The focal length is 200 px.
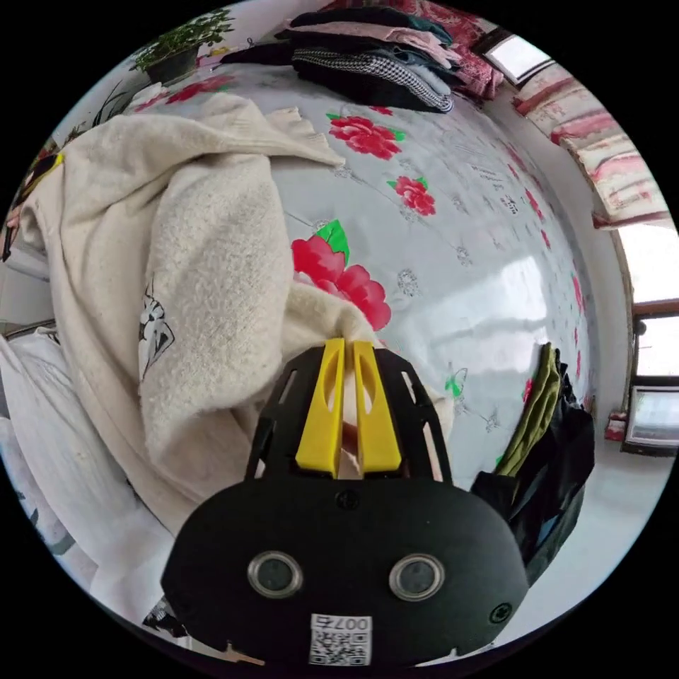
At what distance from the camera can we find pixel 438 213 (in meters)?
0.248

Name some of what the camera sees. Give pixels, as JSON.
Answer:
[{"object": "beige sweater", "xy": [177, 247]}]

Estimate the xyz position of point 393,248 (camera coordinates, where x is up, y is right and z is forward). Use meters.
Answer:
(0.119, 0.064, 0.222)

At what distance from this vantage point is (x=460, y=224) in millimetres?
260

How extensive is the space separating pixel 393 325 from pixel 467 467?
0.914 feet

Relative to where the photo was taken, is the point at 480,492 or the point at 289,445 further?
the point at 480,492

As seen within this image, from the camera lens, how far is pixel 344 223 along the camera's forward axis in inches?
8.09

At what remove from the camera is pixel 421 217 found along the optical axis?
0.778 feet

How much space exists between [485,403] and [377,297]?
25.0 cm

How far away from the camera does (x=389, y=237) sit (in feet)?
0.726

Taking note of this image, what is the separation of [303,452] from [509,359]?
39.5 centimetres

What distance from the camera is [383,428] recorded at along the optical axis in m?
0.069

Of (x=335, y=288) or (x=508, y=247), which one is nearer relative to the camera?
(x=335, y=288)

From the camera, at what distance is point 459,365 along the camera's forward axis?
0.248 m

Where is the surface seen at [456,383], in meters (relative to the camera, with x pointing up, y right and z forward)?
(-0.052, 0.159, 0.246)

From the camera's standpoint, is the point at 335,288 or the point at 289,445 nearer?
the point at 289,445

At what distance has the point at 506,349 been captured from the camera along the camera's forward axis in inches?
11.25

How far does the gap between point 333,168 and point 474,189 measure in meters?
0.326
